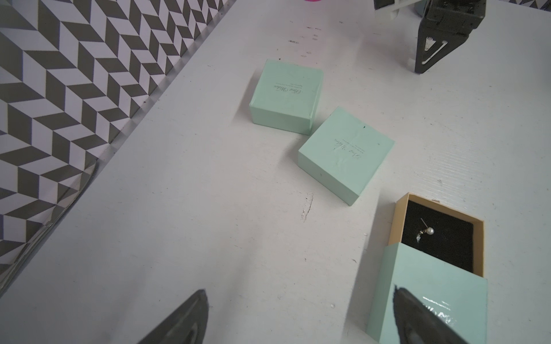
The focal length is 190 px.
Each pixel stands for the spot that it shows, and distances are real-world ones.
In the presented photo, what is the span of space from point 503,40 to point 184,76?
1.975ft

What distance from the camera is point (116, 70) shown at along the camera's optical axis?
0.918 feet

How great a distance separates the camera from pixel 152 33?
1.021ft

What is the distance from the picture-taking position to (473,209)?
248 mm

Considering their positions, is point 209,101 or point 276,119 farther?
point 209,101

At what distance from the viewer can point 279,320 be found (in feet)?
0.661

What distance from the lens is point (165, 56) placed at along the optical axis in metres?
0.337

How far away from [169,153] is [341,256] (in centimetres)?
26.6

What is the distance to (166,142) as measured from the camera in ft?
0.936

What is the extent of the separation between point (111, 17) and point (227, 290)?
362mm

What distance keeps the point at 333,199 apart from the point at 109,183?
0.304m

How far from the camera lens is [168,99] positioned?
1.045 feet

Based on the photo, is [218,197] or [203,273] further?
[218,197]

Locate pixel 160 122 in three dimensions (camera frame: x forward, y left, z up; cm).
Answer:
(30.0, 19.3, 8.0)

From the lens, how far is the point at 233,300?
0.208 meters

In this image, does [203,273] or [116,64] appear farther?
[116,64]

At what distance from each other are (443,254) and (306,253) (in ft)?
0.487

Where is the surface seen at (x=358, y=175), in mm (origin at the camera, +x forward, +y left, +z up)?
(225, -87, 2)

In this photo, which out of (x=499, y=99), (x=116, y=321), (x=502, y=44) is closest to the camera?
(x=116, y=321)

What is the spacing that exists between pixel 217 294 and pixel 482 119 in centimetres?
44.3

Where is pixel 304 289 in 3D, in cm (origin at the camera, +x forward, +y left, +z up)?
(21.2, -2.2, -11.6)

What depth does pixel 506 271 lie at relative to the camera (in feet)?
0.728

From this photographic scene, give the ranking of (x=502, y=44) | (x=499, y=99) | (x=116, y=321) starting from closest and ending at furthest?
(x=116, y=321) → (x=499, y=99) → (x=502, y=44)
